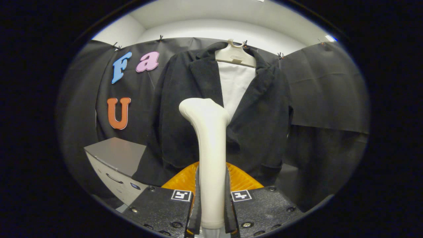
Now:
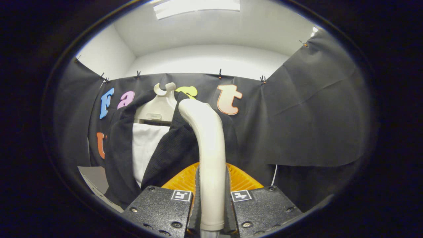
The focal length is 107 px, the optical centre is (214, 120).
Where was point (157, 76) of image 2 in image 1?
[184, 39]
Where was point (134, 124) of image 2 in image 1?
[219, 62]
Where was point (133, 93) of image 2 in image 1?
[156, 53]
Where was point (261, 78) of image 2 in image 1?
[278, 54]
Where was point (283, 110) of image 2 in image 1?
[298, 81]
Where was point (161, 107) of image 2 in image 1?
[241, 56]
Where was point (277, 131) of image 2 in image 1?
[293, 96]
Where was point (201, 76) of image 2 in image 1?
hidden
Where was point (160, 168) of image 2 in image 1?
[260, 95]
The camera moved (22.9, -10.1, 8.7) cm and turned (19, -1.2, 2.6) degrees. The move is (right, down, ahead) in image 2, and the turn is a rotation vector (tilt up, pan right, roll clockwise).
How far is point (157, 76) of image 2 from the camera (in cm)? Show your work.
In image 1: (184, 39)
Lens distortion: too large to triangulate
Depth ≈ 76.9 cm
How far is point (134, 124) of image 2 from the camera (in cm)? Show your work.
In image 1: (219, 62)
Lens distortion: too large to triangulate
Depth ≈ 22.2 cm
